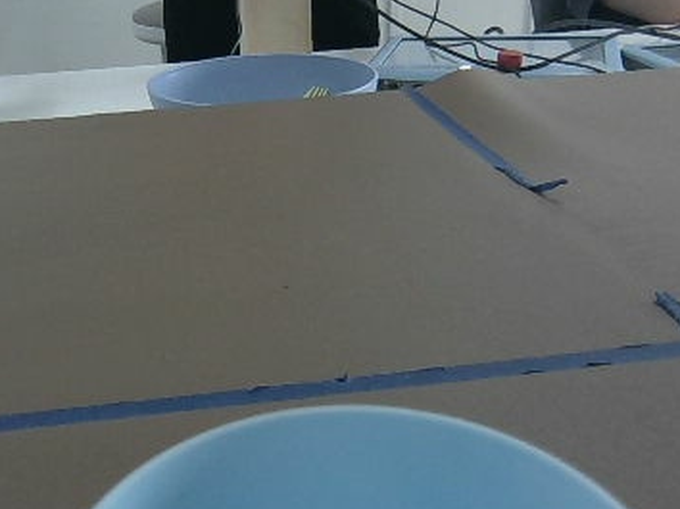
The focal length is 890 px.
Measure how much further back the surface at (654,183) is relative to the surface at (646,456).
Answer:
21.7cm
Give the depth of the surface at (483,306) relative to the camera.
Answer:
36.4cm
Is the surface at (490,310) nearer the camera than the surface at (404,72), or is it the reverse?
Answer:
the surface at (490,310)
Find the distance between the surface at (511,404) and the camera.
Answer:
29.9cm
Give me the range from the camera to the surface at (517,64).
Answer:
103.9cm
